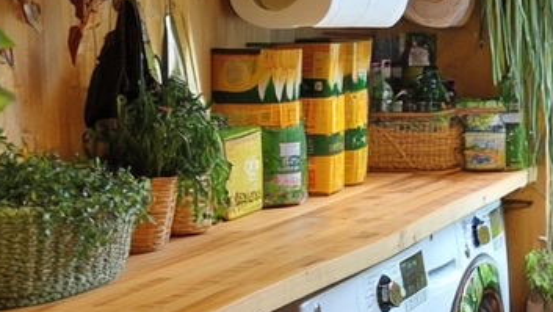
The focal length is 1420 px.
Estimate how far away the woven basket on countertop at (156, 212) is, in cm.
252.7
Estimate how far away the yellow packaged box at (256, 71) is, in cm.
305.3
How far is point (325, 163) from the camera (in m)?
3.311
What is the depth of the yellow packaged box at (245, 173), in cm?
293.9
